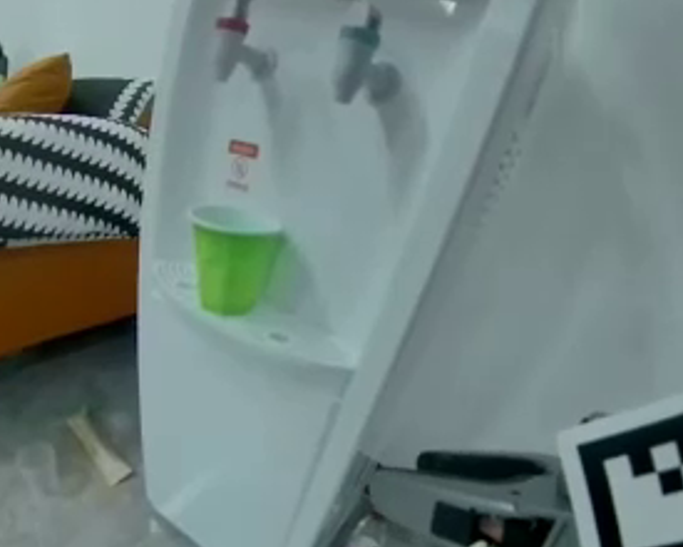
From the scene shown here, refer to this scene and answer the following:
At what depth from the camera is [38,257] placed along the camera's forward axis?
1.861ft

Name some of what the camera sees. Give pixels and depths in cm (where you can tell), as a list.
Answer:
- green cup (242, 254): 28.5 cm
- white water dispenser (353, 180)

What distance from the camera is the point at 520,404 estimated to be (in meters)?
0.517

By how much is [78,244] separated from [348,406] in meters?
0.616

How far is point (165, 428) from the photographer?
0.431 meters

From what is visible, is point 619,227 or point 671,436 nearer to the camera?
point 671,436

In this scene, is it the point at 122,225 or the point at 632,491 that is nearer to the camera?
the point at 632,491

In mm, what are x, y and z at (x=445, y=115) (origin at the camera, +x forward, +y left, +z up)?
(260, -70, 111)

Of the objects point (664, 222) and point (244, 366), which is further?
point (664, 222)

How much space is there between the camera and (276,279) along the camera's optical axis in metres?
0.343

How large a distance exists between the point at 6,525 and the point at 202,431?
0.432 meters

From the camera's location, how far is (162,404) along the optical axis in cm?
42.2

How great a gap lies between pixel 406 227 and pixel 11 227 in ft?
1.935

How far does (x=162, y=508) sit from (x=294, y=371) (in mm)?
417

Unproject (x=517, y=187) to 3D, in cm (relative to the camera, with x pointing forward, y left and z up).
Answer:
(49.7, -23.3, 12.4)

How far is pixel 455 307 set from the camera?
55.3cm

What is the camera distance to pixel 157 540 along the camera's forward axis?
1.516 feet

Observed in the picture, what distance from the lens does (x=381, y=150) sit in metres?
0.286
